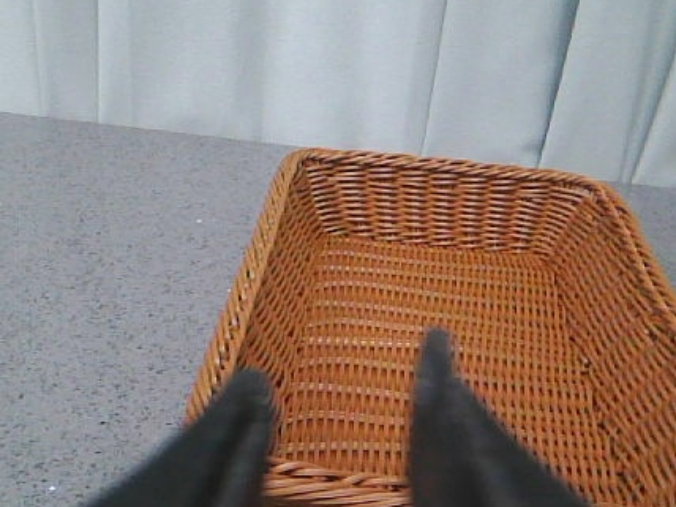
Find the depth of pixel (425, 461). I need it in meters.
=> around 0.113 m
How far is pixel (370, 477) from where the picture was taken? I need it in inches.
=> around 11.4 in
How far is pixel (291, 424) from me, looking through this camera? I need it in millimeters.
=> around 393 mm
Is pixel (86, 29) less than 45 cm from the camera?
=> no
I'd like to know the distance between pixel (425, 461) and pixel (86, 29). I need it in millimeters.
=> around 683 mm
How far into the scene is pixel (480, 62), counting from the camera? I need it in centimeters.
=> around 70.0 cm
